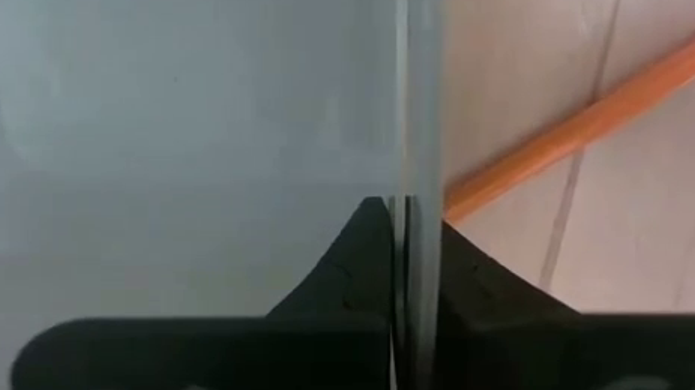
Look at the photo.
**Give the lateral move that would center the gripper on the orange pencil at [641, 90].**
Right: 6.1 cm

**how far forward along the gripper's axis is the orange pencil at [641, 90] relative to the finger tips**
About 1.6 cm

